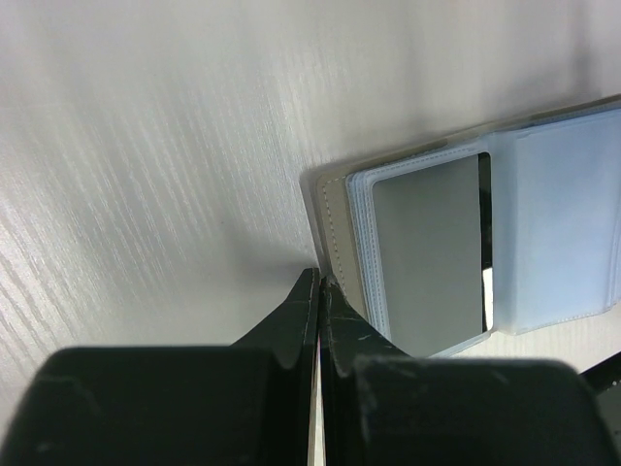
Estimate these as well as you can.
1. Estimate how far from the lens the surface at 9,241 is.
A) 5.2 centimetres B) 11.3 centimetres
B) 11.3 centimetres
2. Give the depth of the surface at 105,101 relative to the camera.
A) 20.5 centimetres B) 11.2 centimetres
B) 11.2 centimetres
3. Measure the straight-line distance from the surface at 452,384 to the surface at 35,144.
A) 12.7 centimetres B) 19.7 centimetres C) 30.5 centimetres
A) 12.7 centimetres
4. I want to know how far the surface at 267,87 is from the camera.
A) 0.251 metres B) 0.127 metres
B) 0.127 metres
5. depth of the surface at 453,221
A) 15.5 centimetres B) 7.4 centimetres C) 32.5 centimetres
A) 15.5 centimetres
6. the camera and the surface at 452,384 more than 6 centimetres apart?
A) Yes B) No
B) No
